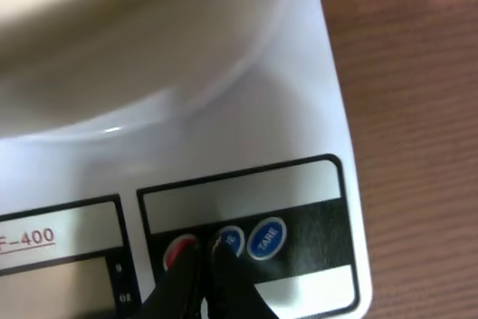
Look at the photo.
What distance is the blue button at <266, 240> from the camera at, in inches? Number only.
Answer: 3.8
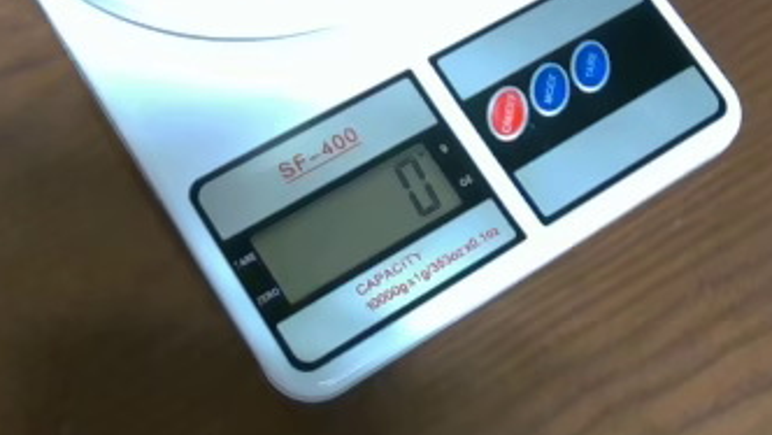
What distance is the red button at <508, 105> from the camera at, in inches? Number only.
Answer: 8.0
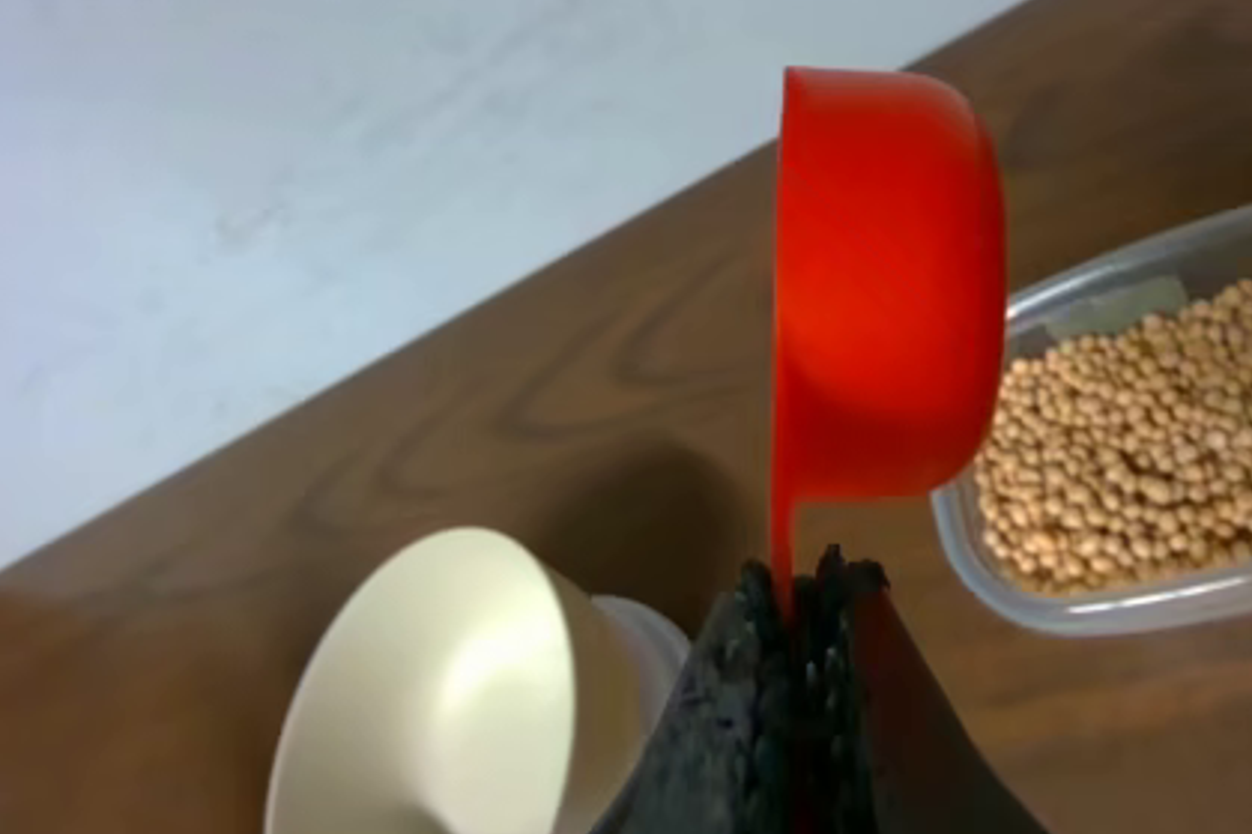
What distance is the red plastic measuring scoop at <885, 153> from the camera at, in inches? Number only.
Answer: 3.8
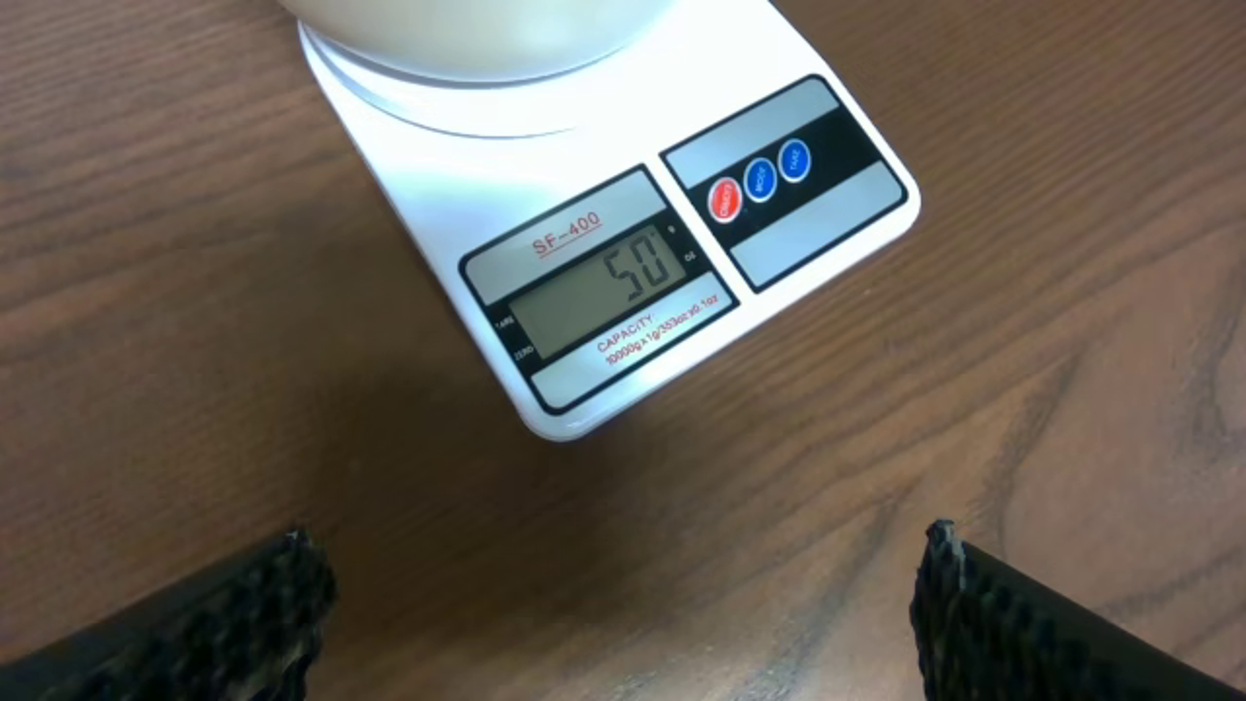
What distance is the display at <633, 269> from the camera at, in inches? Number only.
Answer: 7.5
